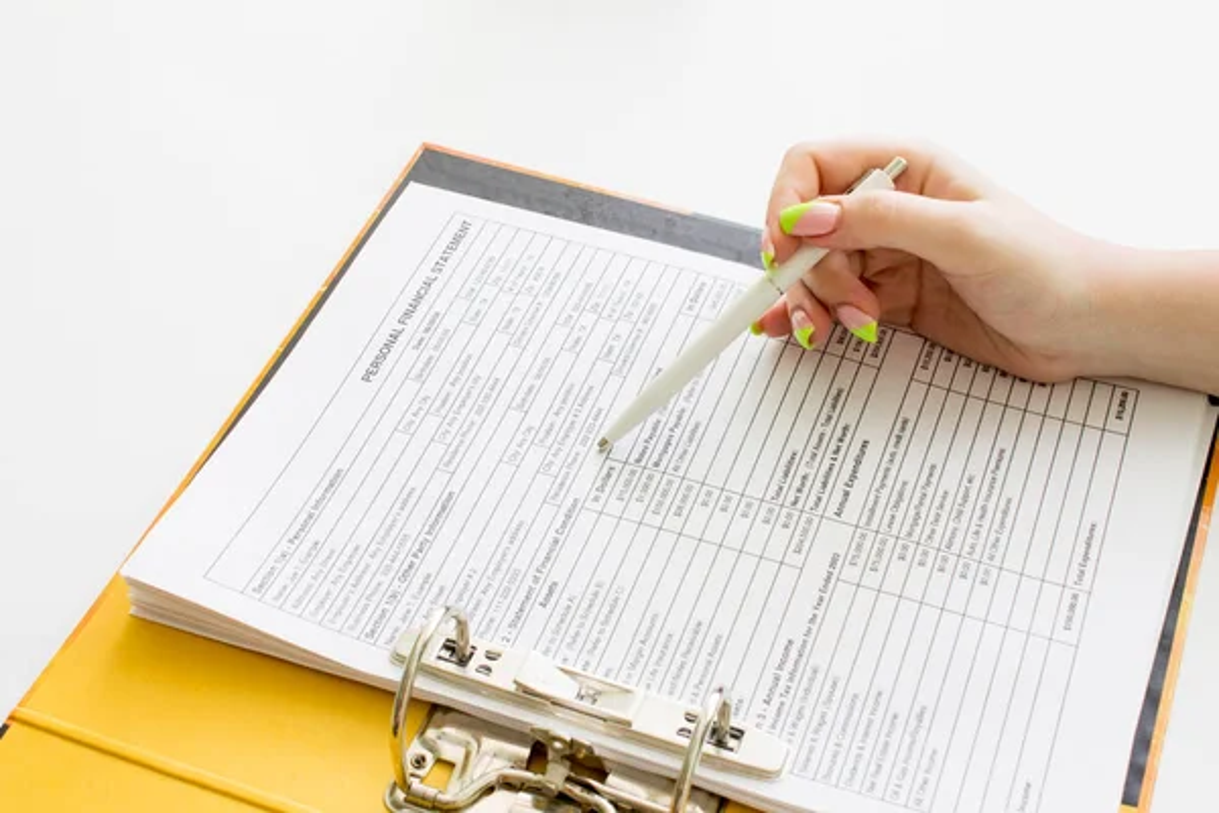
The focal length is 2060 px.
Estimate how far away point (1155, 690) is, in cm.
60.2
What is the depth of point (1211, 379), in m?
0.656
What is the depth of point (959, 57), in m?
0.810
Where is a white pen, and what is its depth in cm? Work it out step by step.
Position in the image: (732, 322)
Endpoints: (598, 448), (903, 159)
Size in pixels = √((903 − 598)² + (448 − 159)²) = 420 px
Actual size ≈ 13.5 cm
Depth = focal length × actual size ÷ size in pixels = 2060 × 13.5 ÷ 420 = 66.2 cm
